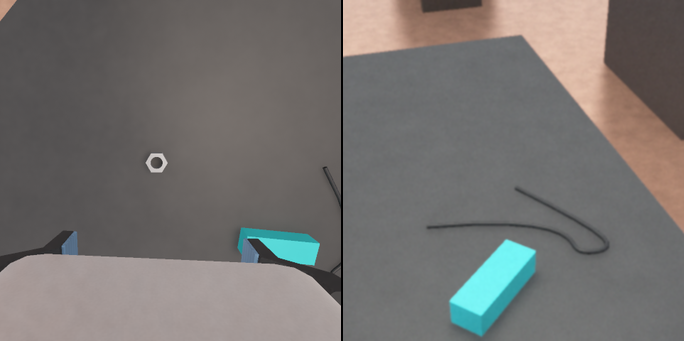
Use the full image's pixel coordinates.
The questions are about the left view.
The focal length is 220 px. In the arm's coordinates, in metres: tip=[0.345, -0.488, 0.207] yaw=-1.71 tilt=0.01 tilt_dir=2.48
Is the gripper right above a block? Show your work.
Block: pixel (284, 244)
Where the gripper would land: (162, 169)
Error right in the image ≈ 0.211 m
Error up in the image ≈ -0.121 m
Image right, in the arm's axes = (cos(yaw), sin(yaw)) = (cos(-1.71), sin(-1.71)) = (-0.139, -0.990)
Image up, in the arm's axes = (-sin(yaw), cos(yaw)) = (0.990, -0.139)
Move = error right · image right + error up · image up = 0.211 · (-0.139, -0.990) + (-0.121) · (0.990, -0.139) = (-0.149, -0.192) m
Target = tip + move = (0.345, -0.488) + (-0.149, -0.192) = (0.196, -0.680) m
Distance to move = √((-0.149)² + (-0.192)²) = 0.243 m
Lined up (within 0.02 m)? 0.243 ≥ 0.02, so no
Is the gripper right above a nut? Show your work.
Nut: pixel (156, 168)
Where the gripper would land: (162, 169)
Error right in the image ≈ -0.010 m
Error up in the image ≈ 0.000 m
Image right, in the arm's axes = (cos(yaw), sin(yaw)) = (cos(-1.71), sin(-1.71)) = (-0.139, -0.990)
Image up, in the arm's axes = (-sin(yaw), cos(yaw)) = (0.990, -0.139)
Move = error right · image right + error up · image up = -0.010 · (-0.139, -0.990) + 0.000 · (0.990, -0.139) = (0.001, 0.010) m
Target = tip + move = (0.345, -0.488) + (0.001, 0.010) = (0.346, -0.478) m
Distance to move = √(0.001² + 0.010²) = 0.010 m
Lined up (within 0.02 m)? 0.010 < 0.02, so yes
